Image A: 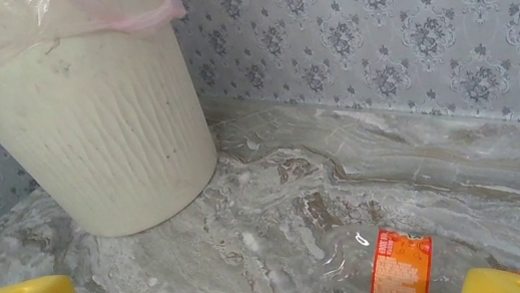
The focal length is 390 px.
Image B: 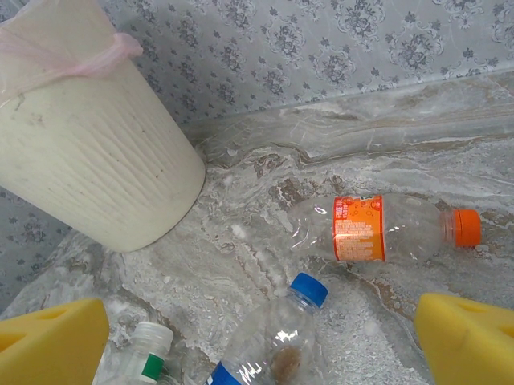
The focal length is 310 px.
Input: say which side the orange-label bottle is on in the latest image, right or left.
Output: Right
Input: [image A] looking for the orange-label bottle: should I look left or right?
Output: Right
